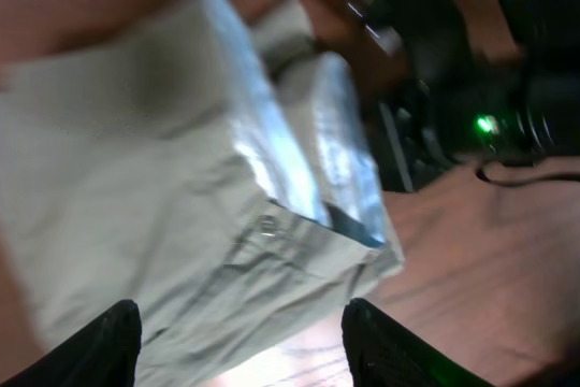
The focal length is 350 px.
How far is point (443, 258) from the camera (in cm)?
32.7
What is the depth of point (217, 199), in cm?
26.4
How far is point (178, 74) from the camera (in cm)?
29.3
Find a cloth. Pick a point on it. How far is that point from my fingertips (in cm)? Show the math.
Where the fingertips would meet: pixel (239, 317), depth: about 9.5 cm
Cloth: pixel (136, 216), depth: about 25.1 cm
Ahead = object depth - fingertip depth = 25.1 - 9.5 = 15.6 cm
Right of the fingertips: about -7.6 cm
Down from the fingertips: about -1.7 cm
Total distance = sqrt(ahead^2 + right^2 + down^2) = sqrt(15.6^2 + (-7.6)^2 + (-1.7)^2) = 17.4 cm
